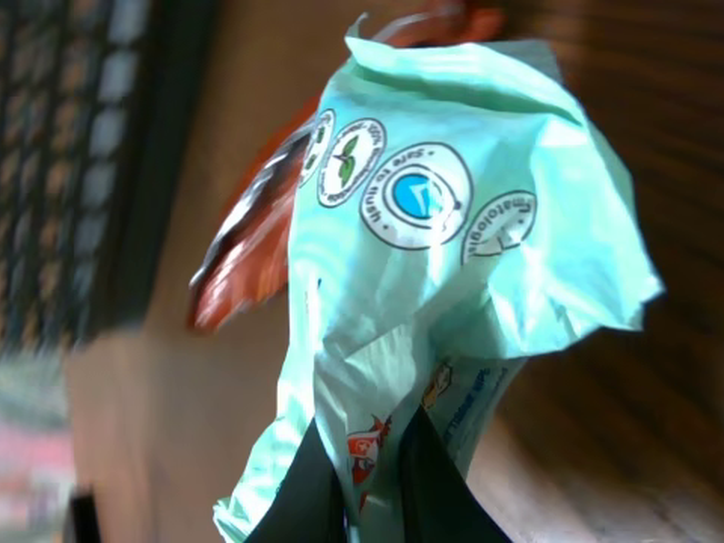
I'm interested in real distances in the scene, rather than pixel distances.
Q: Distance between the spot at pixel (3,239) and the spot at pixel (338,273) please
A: 32.7 cm
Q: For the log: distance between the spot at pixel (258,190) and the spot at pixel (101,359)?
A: 44.8 cm
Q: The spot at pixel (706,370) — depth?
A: 9.3 cm
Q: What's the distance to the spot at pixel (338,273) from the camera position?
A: 7.3 cm
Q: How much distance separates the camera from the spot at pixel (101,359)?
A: 51.8 cm
